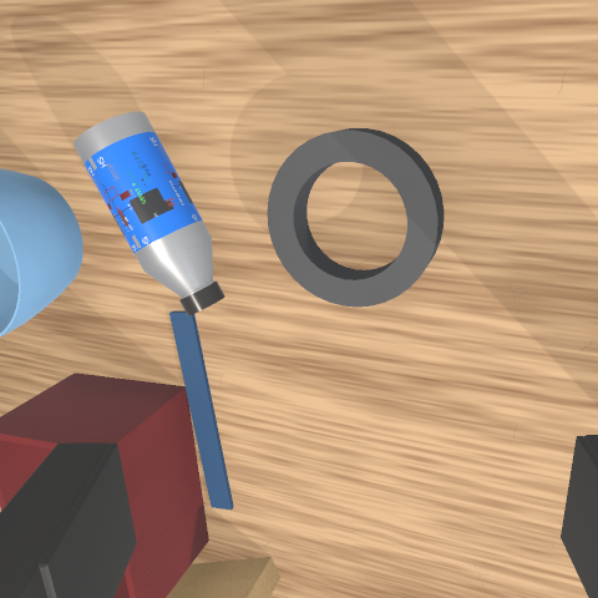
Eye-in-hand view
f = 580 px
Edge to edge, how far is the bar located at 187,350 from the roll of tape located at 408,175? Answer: 103 millimeters
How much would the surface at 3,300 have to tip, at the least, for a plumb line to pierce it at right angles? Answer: 75°
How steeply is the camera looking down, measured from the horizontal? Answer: 60°
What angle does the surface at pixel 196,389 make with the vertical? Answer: 90°
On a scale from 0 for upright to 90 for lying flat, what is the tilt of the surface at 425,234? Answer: 90°
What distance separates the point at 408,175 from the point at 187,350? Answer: 235 millimeters
